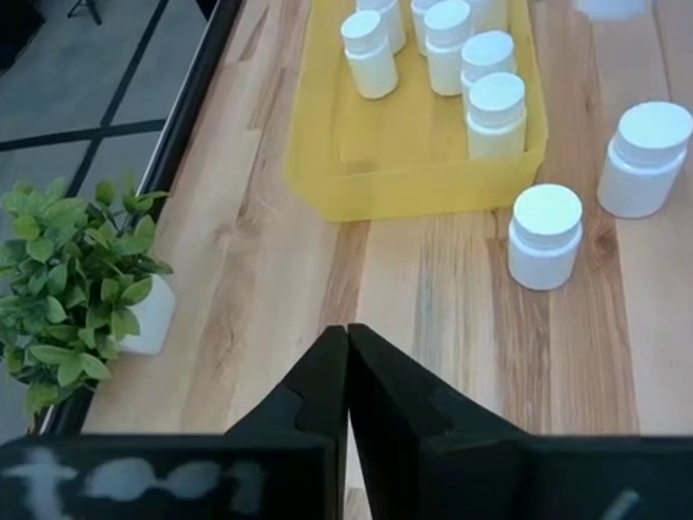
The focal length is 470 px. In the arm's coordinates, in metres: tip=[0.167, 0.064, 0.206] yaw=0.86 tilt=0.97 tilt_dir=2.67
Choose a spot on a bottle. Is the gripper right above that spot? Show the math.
Bottle: pixel (648, 143)
Where the gripper would land: (446, 482)
Error right in the image ≈ 0.145 m
Error up in the image ≈ 0.157 m
Image right, in the arm's axes = (cos(yaw), sin(yaw)) = (cos(0.86), sin(0.86)) = (0.652, 0.758)
Image up, in the arm's axes = (-sin(yaw), cos(yaw)) = (-0.758, 0.652)
Move = error right × image right + error up × image up = 0.145 × (0.652, 0.758) + 0.157 × (-0.758, 0.652) = (-0.024, 0.212) m
Target = tip + move = (0.167, 0.064) + (-0.024, 0.212) = (0.143, 0.276) m
Distance to move = √((-0.024)² + 0.212²) = 0.213 m
Lined up (within 0.02 m)? 0.213 ≥ 0.02, so no
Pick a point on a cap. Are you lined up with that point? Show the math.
Cap: pixel (454, 35)
Where the gripper would land: (446, 482)
Error right in the image ≈ 0.063 m
Error up in the image ≈ 0.306 m
Image right, in the arm's axes = (cos(yaw), sin(yaw)) = (cos(0.86), sin(0.86)) = (0.652, 0.758)
Image up, in the arm's axes = (-sin(yaw), cos(yaw)) = (-0.758, 0.652)
Move = error right × image right + error up × image up = 0.063 × (0.652, 0.758) + 0.306 × (-0.758, 0.652) = (-0.191, 0.247) m
Target = tip + move = (0.167, 0.064) + (-0.191, 0.247) = (-0.024, 0.311) m
Distance to move = √((-0.191)² + 0.247²) = 0.312 m
Lined up (within 0.02 m)? 0.312 ≥ 0.02, so no
